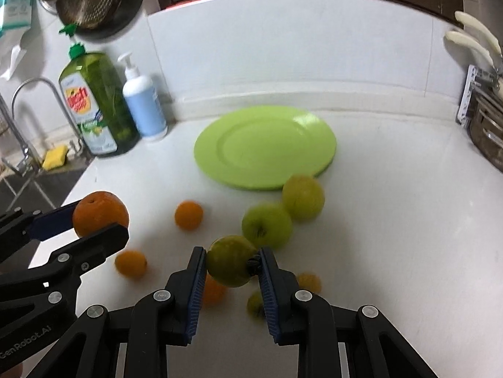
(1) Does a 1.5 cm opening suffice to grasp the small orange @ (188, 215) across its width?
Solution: No.
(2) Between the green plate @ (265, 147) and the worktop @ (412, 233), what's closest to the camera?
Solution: The worktop.
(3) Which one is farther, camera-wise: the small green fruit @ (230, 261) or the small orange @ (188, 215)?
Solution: The small orange.
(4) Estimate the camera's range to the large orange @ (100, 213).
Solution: Around 12.6 cm.
